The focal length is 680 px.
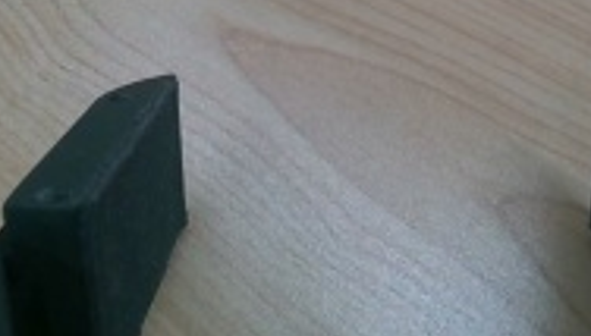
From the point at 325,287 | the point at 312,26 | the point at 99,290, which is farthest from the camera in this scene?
the point at 312,26

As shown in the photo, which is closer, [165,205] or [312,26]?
[165,205]

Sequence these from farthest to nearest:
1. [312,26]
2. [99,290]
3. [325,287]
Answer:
1. [312,26]
2. [325,287]
3. [99,290]

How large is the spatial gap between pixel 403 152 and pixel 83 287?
0.202ft

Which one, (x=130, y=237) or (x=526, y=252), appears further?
(x=526, y=252)

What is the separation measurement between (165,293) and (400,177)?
0.041 meters

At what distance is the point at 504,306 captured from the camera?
0.102m

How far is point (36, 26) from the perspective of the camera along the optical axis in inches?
4.99

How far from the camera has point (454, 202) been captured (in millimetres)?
109

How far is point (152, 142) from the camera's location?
0.266ft

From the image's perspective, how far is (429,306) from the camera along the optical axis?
0.102 meters

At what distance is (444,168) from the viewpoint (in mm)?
112

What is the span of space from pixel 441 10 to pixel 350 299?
58 mm

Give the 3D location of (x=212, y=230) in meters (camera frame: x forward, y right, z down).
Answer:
(0.108, -0.013, 0.009)

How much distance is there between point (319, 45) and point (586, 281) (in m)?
0.060

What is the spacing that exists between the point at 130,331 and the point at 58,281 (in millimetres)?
12

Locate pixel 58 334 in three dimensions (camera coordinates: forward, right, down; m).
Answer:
(0.069, -0.023, 0.016)

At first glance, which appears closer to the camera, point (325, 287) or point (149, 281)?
point (149, 281)

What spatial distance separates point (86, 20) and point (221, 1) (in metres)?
0.025

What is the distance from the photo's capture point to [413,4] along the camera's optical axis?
12.8 centimetres

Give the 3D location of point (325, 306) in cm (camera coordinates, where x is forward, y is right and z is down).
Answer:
(10.3, 0.5, 2.0)

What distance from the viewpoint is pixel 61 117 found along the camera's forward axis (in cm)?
11.8

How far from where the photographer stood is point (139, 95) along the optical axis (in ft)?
0.284
